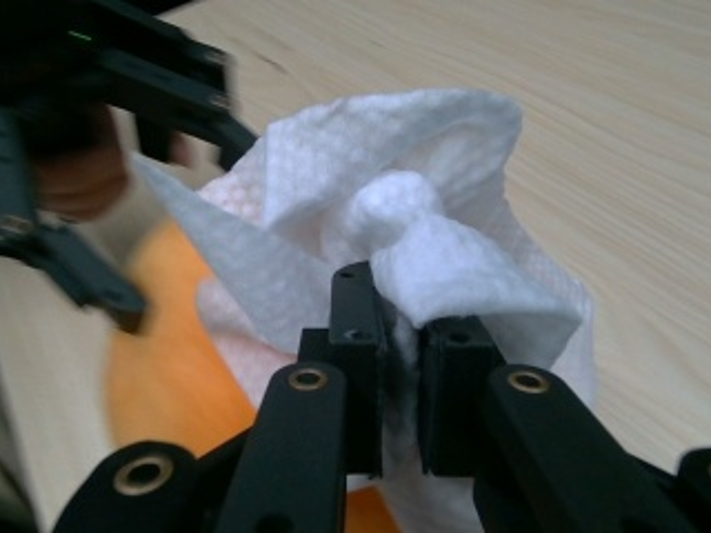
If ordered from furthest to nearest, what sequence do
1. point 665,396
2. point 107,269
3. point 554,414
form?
point 665,396 → point 107,269 → point 554,414

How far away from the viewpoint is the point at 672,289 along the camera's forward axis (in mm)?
233

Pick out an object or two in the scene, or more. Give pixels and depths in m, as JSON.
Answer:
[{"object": "white tissue", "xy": [405, 247], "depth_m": 0.091}]

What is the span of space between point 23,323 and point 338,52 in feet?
1.023

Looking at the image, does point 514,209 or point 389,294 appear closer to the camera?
point 389,294

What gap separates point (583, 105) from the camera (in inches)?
13.01

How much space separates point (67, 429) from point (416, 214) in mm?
205

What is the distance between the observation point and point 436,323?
0.083 metres

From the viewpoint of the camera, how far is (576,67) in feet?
1.185

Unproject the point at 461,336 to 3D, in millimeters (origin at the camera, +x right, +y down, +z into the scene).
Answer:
(17, 11, 78)

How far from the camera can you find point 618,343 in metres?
0.217

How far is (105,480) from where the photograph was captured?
0.053m

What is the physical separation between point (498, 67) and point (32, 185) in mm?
334

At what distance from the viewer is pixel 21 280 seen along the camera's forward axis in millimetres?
276

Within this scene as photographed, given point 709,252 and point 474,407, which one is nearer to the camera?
point 474,407

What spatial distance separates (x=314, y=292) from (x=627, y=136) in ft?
0.925

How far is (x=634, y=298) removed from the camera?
231 millimetres

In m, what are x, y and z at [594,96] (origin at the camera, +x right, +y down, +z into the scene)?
(0.165, -0.118, 0.336)
